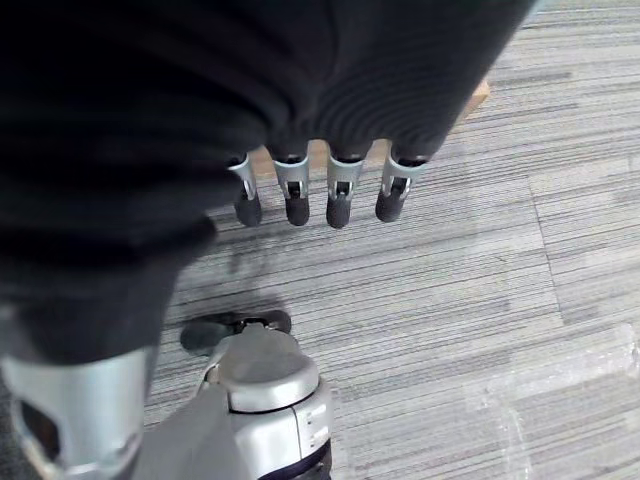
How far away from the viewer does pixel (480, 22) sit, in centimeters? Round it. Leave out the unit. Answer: 6
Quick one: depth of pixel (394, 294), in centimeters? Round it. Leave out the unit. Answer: 57
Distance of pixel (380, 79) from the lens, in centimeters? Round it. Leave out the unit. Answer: 7
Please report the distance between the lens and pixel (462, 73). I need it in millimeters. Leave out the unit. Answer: 68
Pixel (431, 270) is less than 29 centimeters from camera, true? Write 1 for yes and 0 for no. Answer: 0
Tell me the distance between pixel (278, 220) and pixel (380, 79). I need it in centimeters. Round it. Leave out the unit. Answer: 50
